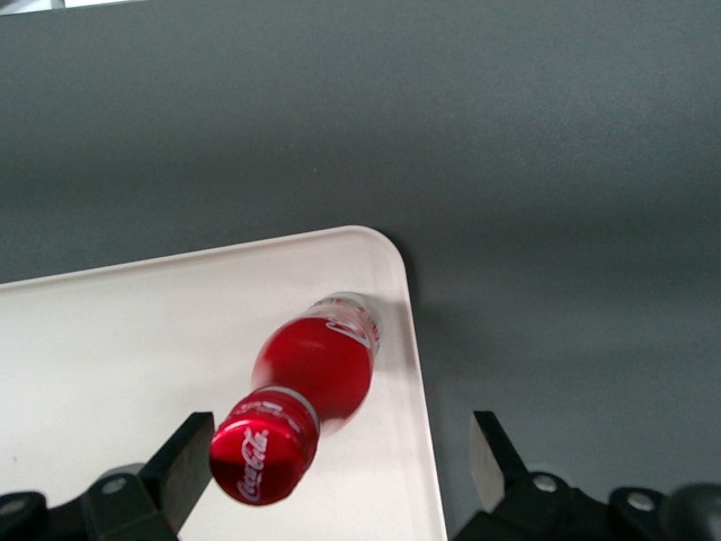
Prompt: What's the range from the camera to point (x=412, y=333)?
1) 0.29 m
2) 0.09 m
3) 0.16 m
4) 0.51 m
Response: 1

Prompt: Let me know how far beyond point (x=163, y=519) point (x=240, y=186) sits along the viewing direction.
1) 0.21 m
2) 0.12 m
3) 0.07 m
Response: 1

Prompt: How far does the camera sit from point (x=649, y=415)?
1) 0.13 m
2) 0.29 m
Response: 2

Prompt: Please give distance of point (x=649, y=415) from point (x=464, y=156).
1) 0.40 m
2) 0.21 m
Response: 2

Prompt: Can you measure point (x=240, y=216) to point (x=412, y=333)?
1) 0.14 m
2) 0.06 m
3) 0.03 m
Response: 1

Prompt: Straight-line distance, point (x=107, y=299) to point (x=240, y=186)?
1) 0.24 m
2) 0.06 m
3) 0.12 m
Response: 3

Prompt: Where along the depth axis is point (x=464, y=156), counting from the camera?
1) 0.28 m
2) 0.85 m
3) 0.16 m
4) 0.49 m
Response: 1

